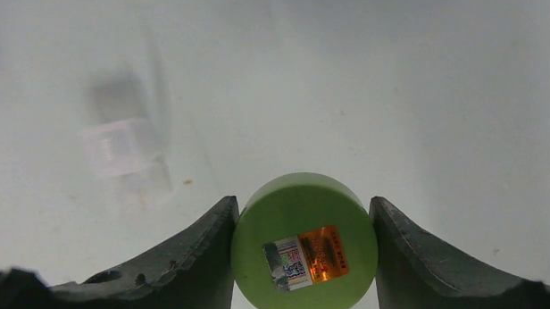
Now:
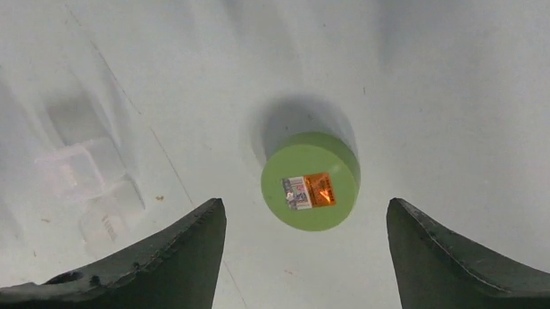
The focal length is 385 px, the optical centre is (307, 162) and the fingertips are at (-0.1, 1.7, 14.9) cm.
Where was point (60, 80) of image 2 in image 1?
[110, 61]
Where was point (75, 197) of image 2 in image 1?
[109, 171]
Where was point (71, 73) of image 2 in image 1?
[121, 55]
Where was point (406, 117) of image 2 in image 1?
[429, 119]
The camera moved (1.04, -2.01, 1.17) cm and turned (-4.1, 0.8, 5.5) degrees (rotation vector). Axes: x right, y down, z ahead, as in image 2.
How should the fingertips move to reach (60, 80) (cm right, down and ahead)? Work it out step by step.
Match in image 1: (110, 61)
Lens distortion: small
Without the rotation = (110, 61) rotated by (4.1, -0.8, -5.5) degrees = (89, 50)
Disparity in y = 50 − 80 = -30 px
Pixels from centre = 50 − 162 = -112 px
Depth = (focal length × move down − pixels from centre × move ahead) ÷ disparity = (385 × (-2.01) − (-112) × 1.17) ÷ (-30) = (-773.85 − (-131.04)) ÷ (-30) = -642.81 ÷ (-30) = 21.4 cm
Right of the camera ≈ -13.9 cm
Down from the camera ≈ -4.6 cm
From the fingertips = (right, down, depth) − fingertips = (-13.9, -4.6, 21.4) − (-0.1, 1.7, 14.9) = (-13.8, -6.3, 6.5) cm
Would closing now pinch that exact spot? no
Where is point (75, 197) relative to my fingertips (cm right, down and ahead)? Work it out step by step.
Match in image 1: (109, 171)
Lens distortion: small
Without the rotation = (109, 171) rotated by (4.1, -0.8, -5.5) degrees = (103, 163)
Disparity in y = 163 − 197 = -34 px
Pixels from centre = 163 − 162 = 1 px
Depth = (focal length × move down − pixels from centre × move ahead) ÷ disparity = (385 × (-2.01) − 1 × 1.17) ÷ (-34) = (-773.85 − 1.17) ÷ (-34) = -775.02 ÷ (-34) = 22.8 cm
Right of the camera ≈ -13.9 cm
Down from the camera ≈ 2.1 cm
From the fingertips = (right, down, depth) − fingertips = (-13.9, 2.1, 22.8) − (-0.1, 1.7, 14.9) = (-13.8, 0.4, 7.9) cm
Would closing now pinch that exact spot? no
